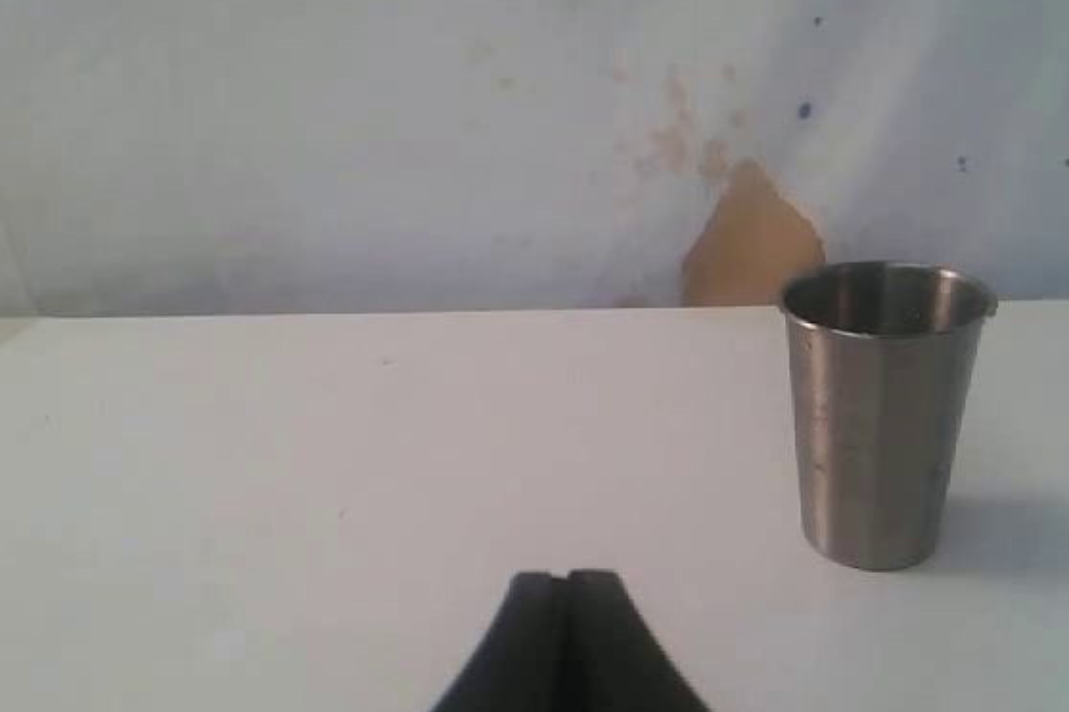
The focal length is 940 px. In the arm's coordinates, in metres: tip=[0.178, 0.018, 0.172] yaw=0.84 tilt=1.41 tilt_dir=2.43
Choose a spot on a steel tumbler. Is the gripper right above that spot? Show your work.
Steel tumbler: pixel (882, 416)
Where the gripper would land: below the image
Gap right in the image: about 0.126 m
Gap up in the image: about 0.240 m
Image right, in the arm's axes = (cos(yaw), sin(yaw)) = (cos(0.84), sin(0.84)) = (0.667, 0.745)
Image up, in the arm's axes = (-sin(yaw), cos(yaw)) = (-0.745, 0.667)
Move = gap right * image right + gap up * image up = 0.126 * (0.667, 0.745) + 0.240 * (-0.745, 0.667) = (-0.095, 0.254) m
Target = tip + move = (0.178, 0.018) + (-0.095, 0.254) = (0.083, 0.272) m
Length of the move = sqrt((-0.095)^2 + 0.254^2) = 0.271 m
Lined up (within 0.02 m)? 0.271 >= 0.02, so no
